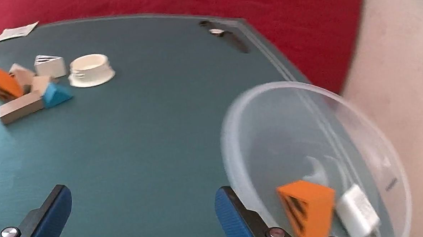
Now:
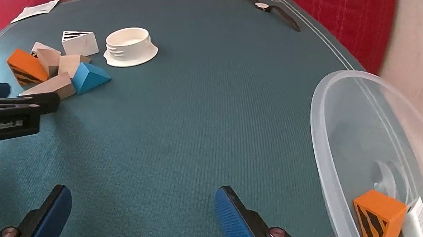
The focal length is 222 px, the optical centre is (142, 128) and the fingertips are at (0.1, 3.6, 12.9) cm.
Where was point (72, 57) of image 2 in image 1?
[43, 78]
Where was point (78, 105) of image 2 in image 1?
[45, 118]
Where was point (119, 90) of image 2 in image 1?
[80, 106]
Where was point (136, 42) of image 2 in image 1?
[96, 67]
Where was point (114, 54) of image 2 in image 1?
[77, 76]
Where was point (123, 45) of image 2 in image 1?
[84, 69]
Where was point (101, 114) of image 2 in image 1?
[65, 127]
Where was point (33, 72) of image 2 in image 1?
[10, 89]
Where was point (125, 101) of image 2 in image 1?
[85, 115]
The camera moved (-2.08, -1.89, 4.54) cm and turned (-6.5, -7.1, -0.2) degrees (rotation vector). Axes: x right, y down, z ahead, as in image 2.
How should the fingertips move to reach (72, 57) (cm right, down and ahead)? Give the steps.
In image 1: (43, 78)
Lens distortion: too large to triangulate
Estimated depth ≈ 23.6 cm
Right of the camera ≈ -8.0 cm
Down from the camera ≈ -8.1 cm
Offset = (right, down, depth) - fingertips = (-8.0, -8.1, 23.6) - (0.1, 3.6, 12.9) = (-8.1, -11.7, 10.7) cm
Between the fingers? no
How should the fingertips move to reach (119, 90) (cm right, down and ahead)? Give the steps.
In image 1: (80, 106)
Lens distortion: too large to triangulate
Estimated depth ≈ 20.9 cm
Right of the camera = (x - centre x) × depth / focal length = (119 - 142) × 20.9 / 222 = -2.2 cm
Down from the camera = (y - centre y) × depth / focal length = (90 - 128) × 20.9 / 222 = -3.6 cm
Offset = (right, down, depth) - fingertips = (-2.2, -3.6, 20.9) - (0.1, 3.6, 12.9) = (-2.3, -7.2, 8.0) cm
Between the fingers? no
